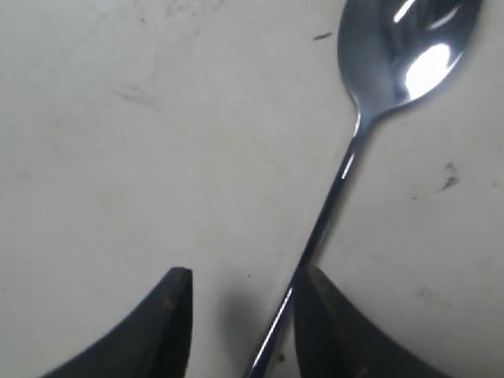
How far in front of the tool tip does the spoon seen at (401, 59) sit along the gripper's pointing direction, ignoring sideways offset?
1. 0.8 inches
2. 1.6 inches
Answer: 1. 0.8 inches
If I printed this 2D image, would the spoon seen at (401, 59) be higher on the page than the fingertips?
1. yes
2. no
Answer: 1. yes
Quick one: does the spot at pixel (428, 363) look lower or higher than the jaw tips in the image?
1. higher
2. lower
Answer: 2. lower
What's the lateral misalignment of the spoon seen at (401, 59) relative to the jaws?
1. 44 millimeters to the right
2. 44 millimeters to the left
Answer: 1. 44 millimeters to the right
